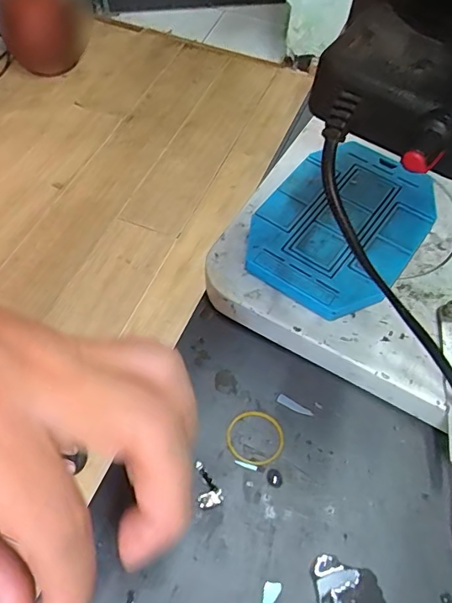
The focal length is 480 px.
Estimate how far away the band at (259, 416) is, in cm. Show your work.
Opposite edges: (225, 438), (284, 438)
True span ~ 3.0 cm
Span in the image = 284 - 225 = 59 px
Depth = focal length * true span / span in the image = 480 * 3.0 / 59 = 24.4 cm
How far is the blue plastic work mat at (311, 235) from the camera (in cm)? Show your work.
Opposite edges: (384, 155), (295, 301)
True span ~ 10.0 cm
Span in the image = sqrt((384 - 295)**2 + (301 - 155)**2) = 171 px
Depth = focal length * true span / span in the image = 480 * 10.0 / 171 = 28.1 cm
